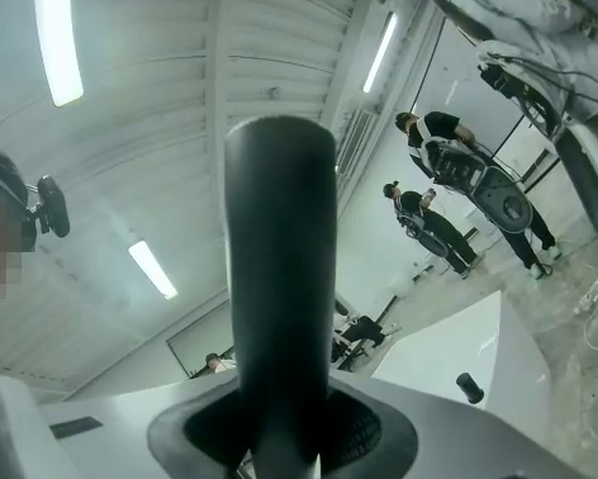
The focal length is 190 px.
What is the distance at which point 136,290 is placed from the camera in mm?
1931

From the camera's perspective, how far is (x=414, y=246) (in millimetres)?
3684

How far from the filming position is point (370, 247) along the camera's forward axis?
4.530 metres

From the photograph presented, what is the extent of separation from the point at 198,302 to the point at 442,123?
4.090 metres

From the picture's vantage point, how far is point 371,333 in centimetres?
255.0

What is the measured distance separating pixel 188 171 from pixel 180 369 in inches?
118.55

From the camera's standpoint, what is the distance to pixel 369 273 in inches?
179.38

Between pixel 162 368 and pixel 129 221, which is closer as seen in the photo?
pixel 129 221

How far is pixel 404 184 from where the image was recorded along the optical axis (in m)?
3.399

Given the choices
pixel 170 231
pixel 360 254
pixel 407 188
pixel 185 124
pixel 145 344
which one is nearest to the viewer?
pixel 185 124

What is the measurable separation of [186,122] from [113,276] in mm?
1788

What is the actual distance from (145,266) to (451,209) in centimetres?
441.5

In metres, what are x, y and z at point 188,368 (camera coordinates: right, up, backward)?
(-1.883, -2.106, -2.461)

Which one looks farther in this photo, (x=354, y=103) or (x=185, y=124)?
(x=354, y=103)

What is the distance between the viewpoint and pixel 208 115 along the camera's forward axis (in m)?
1.469

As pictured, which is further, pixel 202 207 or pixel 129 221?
pixel 202 207

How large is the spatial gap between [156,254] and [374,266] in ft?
14.875

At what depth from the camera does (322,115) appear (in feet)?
8.291

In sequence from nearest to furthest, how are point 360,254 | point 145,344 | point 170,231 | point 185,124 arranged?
1. point 185,124
2. point 170,231
3. point 145,344
4. point 360,254

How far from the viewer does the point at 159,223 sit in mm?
1779

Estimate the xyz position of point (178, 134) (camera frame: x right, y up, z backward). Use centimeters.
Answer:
(-102.3, 94.6, -143.1)

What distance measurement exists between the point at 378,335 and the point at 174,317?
3505 millimetres

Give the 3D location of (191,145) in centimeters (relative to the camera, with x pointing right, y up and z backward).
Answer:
(-96.8, 90.7, -158.8)
